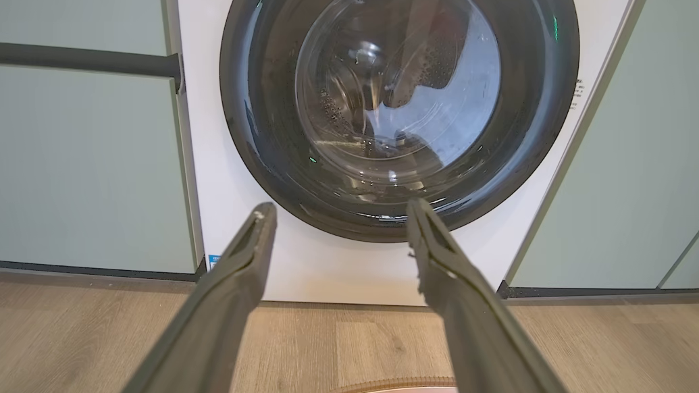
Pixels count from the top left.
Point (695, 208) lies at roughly 67.8 cm from the camera.
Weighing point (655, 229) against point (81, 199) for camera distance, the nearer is point (81, 199).
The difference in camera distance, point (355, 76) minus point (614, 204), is -16.4 cm.
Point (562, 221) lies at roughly 64.9 cm from the camera.
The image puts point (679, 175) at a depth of 62.0 cm.
